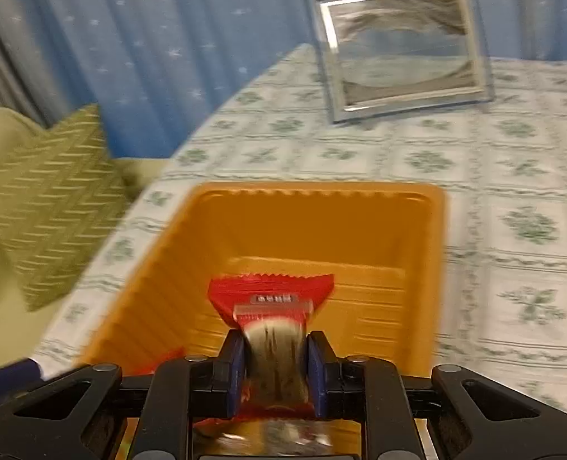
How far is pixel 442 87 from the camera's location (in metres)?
0.483

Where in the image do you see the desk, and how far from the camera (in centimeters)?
[557,190], 34.2 centimeters

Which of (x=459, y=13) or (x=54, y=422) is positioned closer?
(x=54, y=422)

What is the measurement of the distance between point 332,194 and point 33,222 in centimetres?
81.9

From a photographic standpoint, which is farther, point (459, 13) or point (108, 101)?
point (108, 101)

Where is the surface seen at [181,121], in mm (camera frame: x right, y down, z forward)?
(-267, -286, 1055)

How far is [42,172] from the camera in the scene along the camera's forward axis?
840 mm

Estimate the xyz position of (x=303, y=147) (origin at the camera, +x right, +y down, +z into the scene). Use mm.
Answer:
(24, -98, 492)

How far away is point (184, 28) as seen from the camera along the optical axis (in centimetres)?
83.6

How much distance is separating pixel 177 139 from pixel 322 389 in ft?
3.690

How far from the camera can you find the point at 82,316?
370 mm

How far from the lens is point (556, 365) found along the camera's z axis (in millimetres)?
225

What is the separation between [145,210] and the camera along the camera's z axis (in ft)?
1.575

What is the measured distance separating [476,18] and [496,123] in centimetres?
14.0

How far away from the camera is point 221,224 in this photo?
36.7 cm

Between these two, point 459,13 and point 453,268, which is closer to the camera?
point 453,268

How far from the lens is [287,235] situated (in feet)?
1.151

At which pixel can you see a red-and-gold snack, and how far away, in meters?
(272, 301), 0.142 meters

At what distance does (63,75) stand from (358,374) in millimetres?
1279
